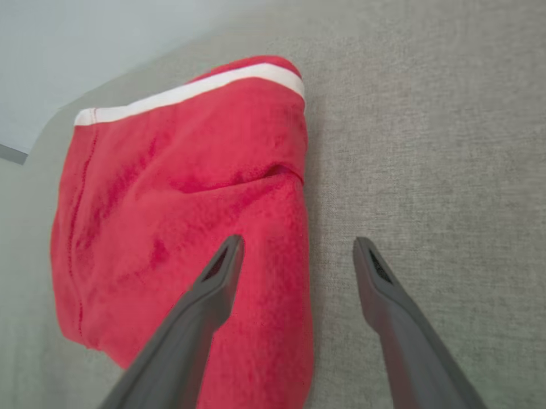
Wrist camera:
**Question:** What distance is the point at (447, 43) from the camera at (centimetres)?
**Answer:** Approx. 14.7 centimetres

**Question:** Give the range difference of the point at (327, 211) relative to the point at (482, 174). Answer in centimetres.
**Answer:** Approx. 3.4 centimetres

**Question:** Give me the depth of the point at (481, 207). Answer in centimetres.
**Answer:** Approx. 11.1 centimetres

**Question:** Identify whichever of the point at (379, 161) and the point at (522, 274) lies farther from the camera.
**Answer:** The point at (379, 161)

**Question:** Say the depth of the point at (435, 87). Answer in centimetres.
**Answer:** Approx. 14.0 centimetres

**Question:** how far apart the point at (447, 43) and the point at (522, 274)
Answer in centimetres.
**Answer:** Approx. 12.9 centimetres

